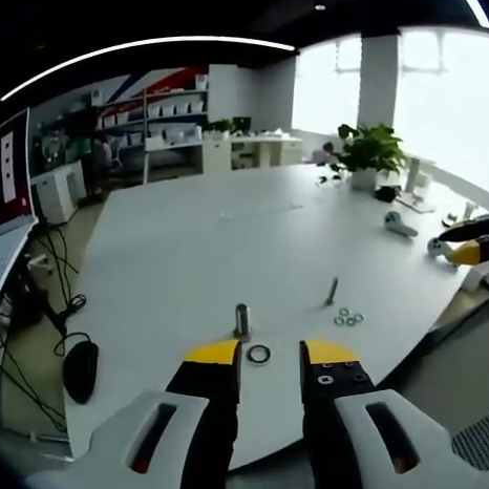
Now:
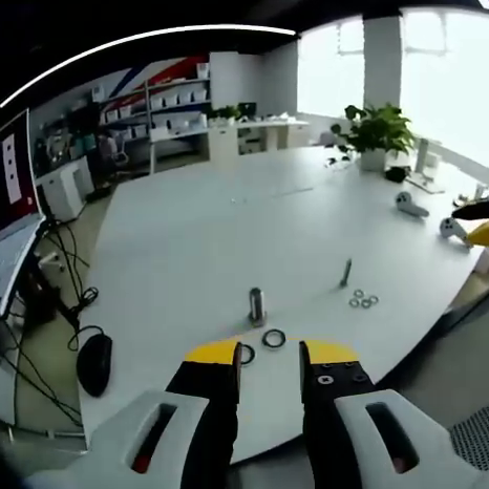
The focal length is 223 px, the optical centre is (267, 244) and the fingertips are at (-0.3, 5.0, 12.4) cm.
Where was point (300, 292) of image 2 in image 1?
[286, 309]
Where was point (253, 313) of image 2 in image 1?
[239, 328]
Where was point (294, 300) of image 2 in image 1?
[280, 317]
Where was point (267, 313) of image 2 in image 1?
[252, 328]
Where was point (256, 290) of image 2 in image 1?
[242, 306]
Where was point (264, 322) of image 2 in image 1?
[250, 338]
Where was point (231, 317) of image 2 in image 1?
[216, 331]
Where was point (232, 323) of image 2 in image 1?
[217, 337]
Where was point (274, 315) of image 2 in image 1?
[259, 331]
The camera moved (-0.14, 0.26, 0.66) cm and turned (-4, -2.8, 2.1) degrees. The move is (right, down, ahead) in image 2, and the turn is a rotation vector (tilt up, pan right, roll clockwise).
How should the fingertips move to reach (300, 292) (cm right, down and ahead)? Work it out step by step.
Match in image 1: (286, 309)
Lens distortion: small
With the camera's turn undone = (286, 309) rotated by (4, 2.8, -2.1) degrees = (299, 292)
Disparity in x = 299 - 300 = -1 px, too small to triangulate
Estimated depth ~ 38.1 cm
Right of the camera ~ 5.8 cm
Down from the camera ~ 8.4 cm
Offset = (right, down, depth) - fingertips = (5.8, 8.4, 38.1) - (-0.3, 5.0, 12.4) = (6.1, 3.4, 25.7) cm
Between the fingers? no
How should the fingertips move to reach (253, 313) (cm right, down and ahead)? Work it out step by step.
Match in image 1: (239, 328)
Lens distortion: small
With the camera's turn undone = (239, 328) rotated by (4, 2.8, -2.1) degrees = (253, 311)
Disparity in y = 311 - 313 = -2 px, too small to triangulate
Estimated depth ~ 31.8 cm
Right of the camera ~ -2.0 cm
Down from the camera ~ 10.2 cm
Offset = (right, down, depth) - fingertips = (-2.0, 10.2, 31.8) - (-0.3, 5.0, 12.4) = (-1.7, 5.2, 19.4) cm
Between the fingers? no
